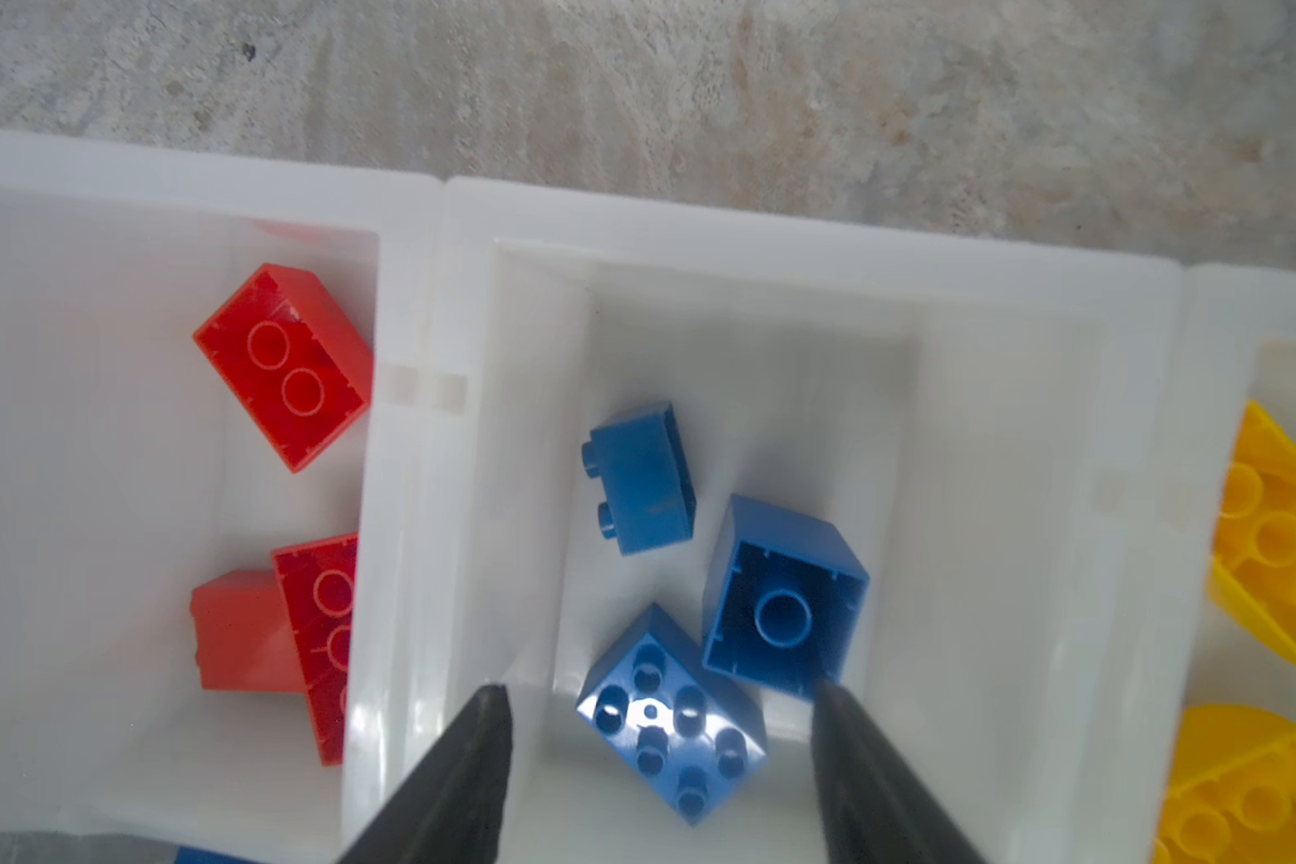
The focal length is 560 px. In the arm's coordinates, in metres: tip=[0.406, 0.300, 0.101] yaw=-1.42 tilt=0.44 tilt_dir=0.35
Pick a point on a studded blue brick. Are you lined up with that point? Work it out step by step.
Studded blue brick: at (673, 754)
Spot straight below the gripper: (701, 564)
Offset right in the picture ~ -0.006 m
Offset up in the picture ~ -0.047 m
Picture right, in the arm's axes = (cos(yaw), sin(yaw)) = (cos(-1.42), sin(-1.42)) = (0.150, -0.989)
Picture up, in the arm's axes = (-sin(yaw), cos(yaw)) = (0.989, 0.150)
Move = offset right * picture right + offset up * picture up = -0.006 * (0.150, -0.989) + (-0.047) * (0.989, 0.150) = (-0.047, -0.001) m
New position = tip + move = (0.406, 0.300) + (-0.047, -0.001) = (0.359, 0.299) m
Distance to move = sqrt((-0.047)**2 + (-0.001)**2) = 0.047 m
Lined up (within 0.02 m)? 0.047 >= 0.02, so no
